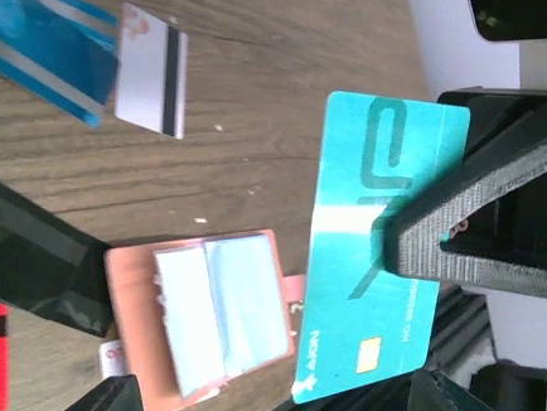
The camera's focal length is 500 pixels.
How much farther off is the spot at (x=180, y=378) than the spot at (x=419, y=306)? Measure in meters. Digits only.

0.151

